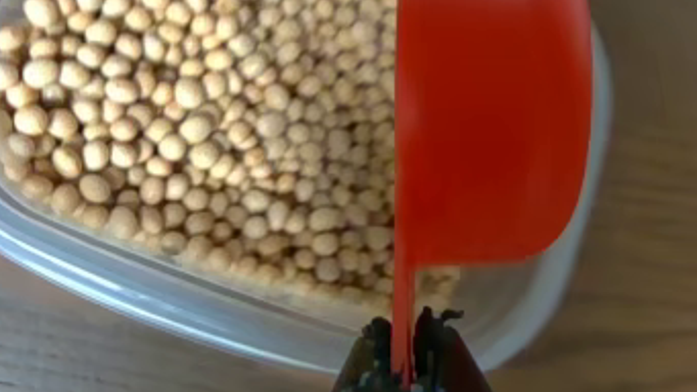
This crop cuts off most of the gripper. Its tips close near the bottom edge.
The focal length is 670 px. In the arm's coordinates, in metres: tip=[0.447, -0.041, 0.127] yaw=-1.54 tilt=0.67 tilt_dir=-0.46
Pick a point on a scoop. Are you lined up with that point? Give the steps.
Scoop: pixel (491, 58)
Where the gripper would land if lowered vertically: (386, 388)
Error right in the image ≈ 0.014 m
Error up in the image ≈ 0.049 m
Image right, in the arm's axes = (cos(yaw), sin(yaw)) = (cos(-1.54), sin(-1.54)) = (0.031, -1.000)
Image up, in the arm's axes = (-sin(yaw), cos(yaw)) = (1.000, 0.031)
Move = error right · image right + error up · image up = 0.014 · (0.031, -1.000) + 0.049 · (1.000, 0.031) = (0.049, -0.012) m
New position = tip + move = (0.447, -0.041) + (0.049, -0.012) = (0.496, -0.053) m
Length of the move = √(0.049² + (-0.012)²) = 0.050 m
Lined up (within 0.02 m)? 0.050 ≥ 0.02, so no
